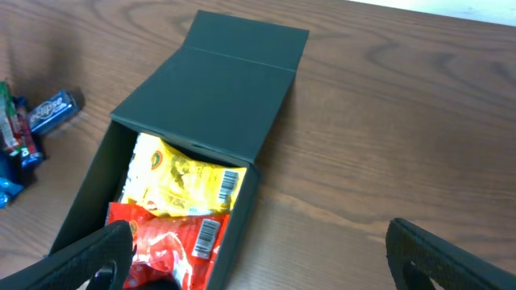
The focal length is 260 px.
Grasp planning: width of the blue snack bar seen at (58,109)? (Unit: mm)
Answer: 44 millimeters.
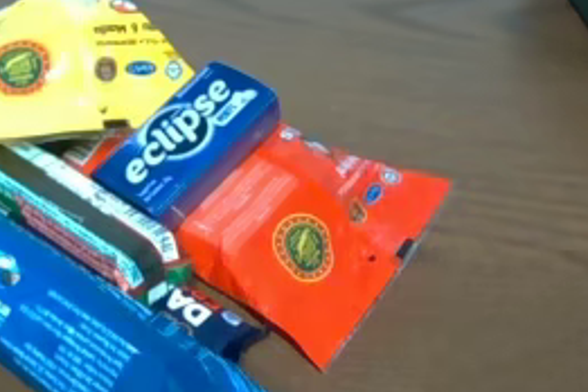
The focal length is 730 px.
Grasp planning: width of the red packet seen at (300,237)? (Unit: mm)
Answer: 77 millimeters.
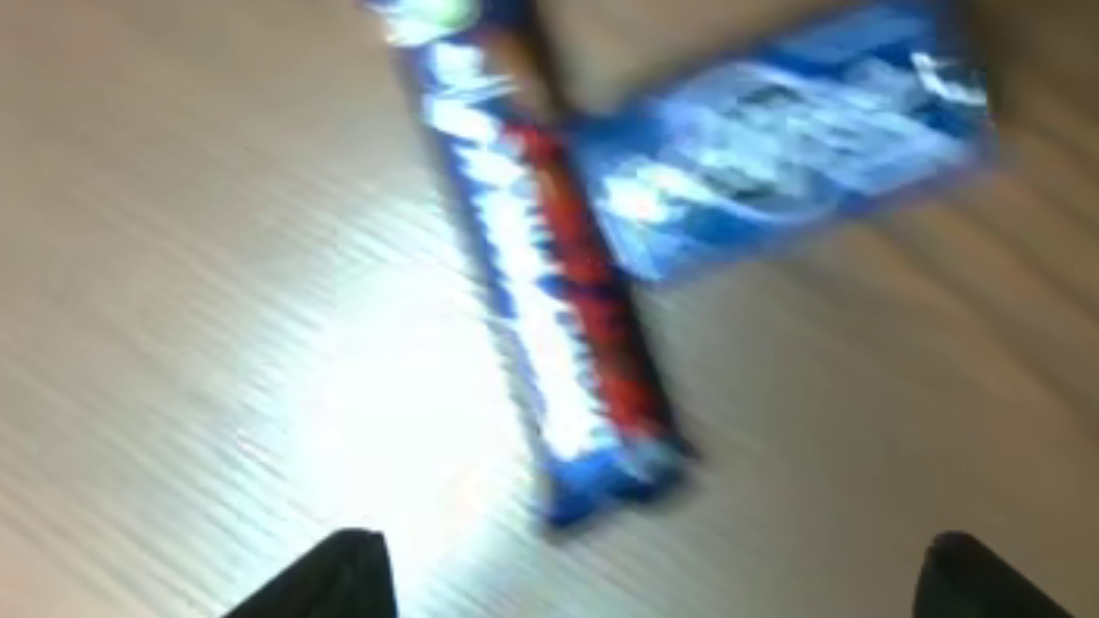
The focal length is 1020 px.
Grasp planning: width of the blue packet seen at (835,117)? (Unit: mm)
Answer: 39 millimeters.
